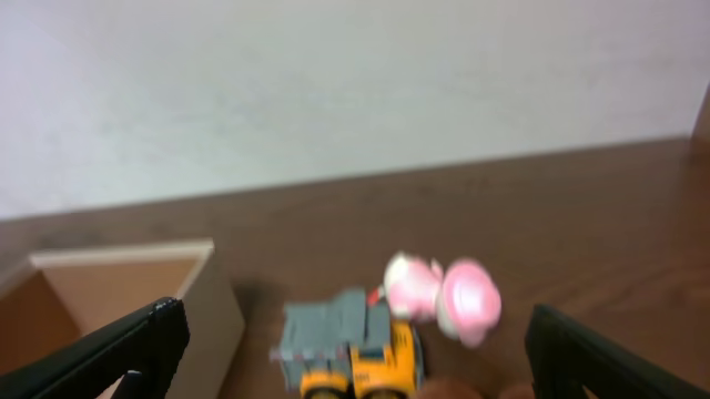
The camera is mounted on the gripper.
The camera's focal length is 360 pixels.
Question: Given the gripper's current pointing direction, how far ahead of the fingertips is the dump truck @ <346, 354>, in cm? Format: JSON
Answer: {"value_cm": 10}

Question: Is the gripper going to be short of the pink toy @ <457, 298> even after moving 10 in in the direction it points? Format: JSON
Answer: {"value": false}

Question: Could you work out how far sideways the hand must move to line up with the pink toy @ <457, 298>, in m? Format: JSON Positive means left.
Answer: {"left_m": -0.08}

